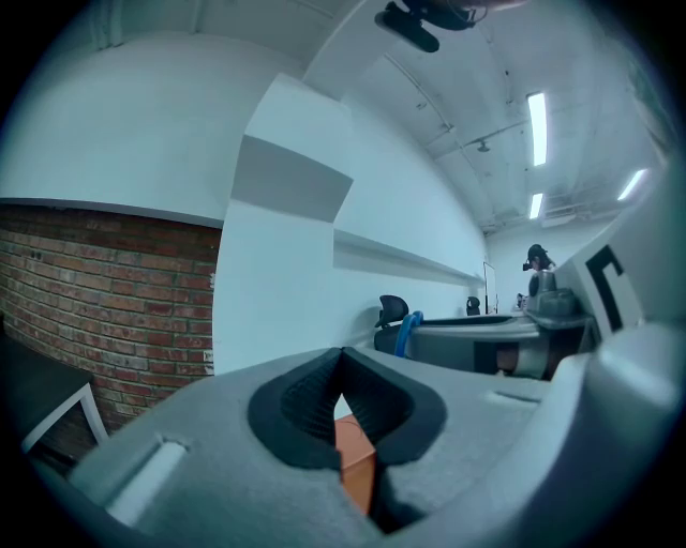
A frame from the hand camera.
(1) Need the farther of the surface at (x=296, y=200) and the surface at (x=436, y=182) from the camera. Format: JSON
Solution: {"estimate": "surface at (x=436, y=182)"}
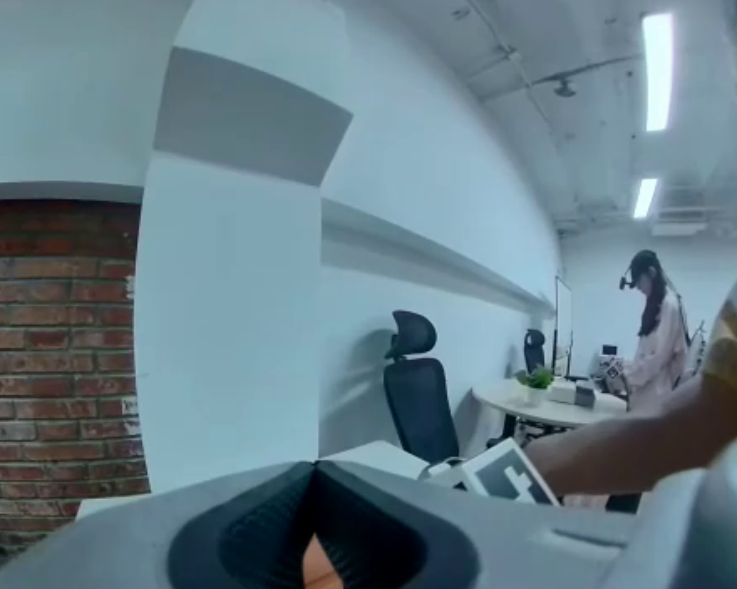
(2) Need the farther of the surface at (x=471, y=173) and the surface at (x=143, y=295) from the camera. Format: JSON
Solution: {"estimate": "surface at (x=471, y=173)"}
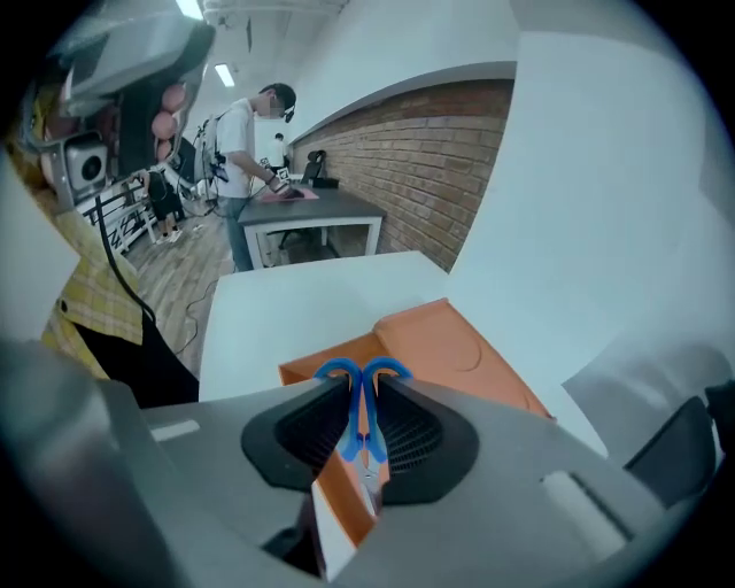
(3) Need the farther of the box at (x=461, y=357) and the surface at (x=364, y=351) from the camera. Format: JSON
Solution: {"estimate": "surface at (x=364, y=351)"}
